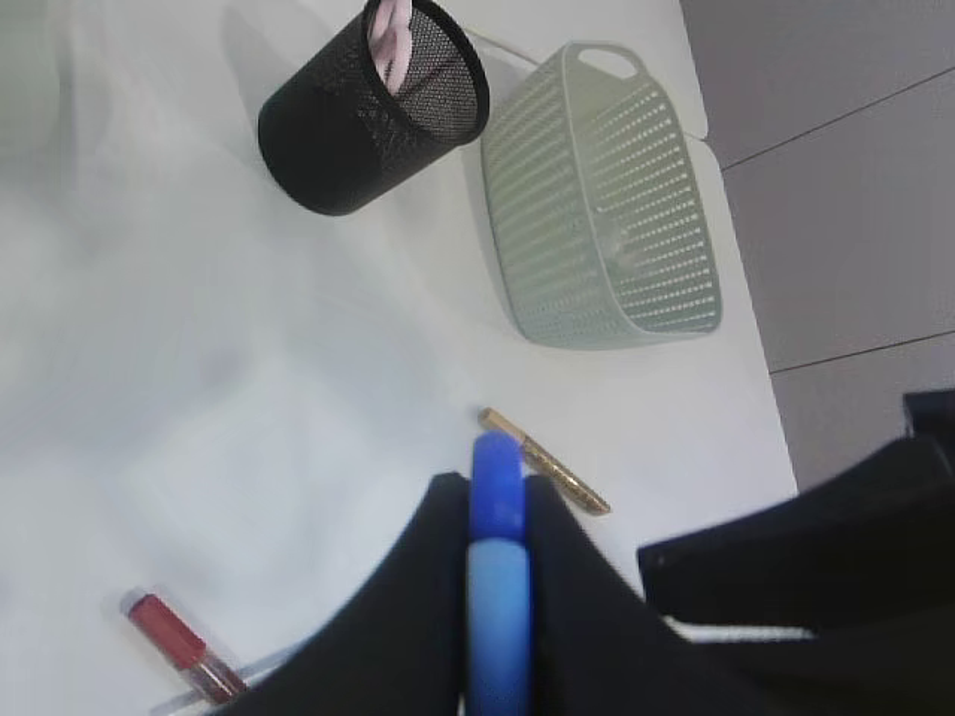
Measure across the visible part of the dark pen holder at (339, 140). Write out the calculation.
Real size ≈ 12.8 cm
Opposite edges: (266, 163), (468, 41)
Apparent size = √((468 - 266)² + (163 - 41)²) = 236 px
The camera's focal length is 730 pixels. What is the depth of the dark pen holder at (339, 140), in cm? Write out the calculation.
Depth = focal length · real size / apparent size = 730 · 12.8 / 236 = 39.6 cm
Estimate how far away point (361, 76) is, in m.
0.344
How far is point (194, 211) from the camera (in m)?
0.370
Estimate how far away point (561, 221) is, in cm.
46.9
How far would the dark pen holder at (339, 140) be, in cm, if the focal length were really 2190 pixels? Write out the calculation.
Depth = focal length · real size / apparent size = 2190 · 12.8 / 236 = 118.8 cm
